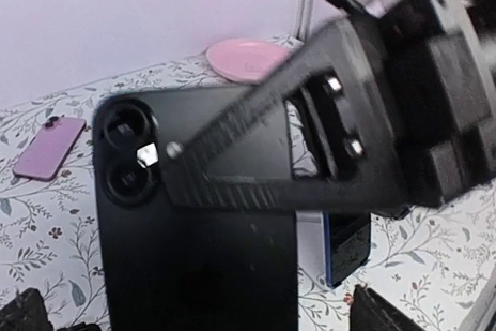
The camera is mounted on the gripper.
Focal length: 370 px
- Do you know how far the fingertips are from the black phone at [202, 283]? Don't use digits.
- Twenty-eight millimetres.
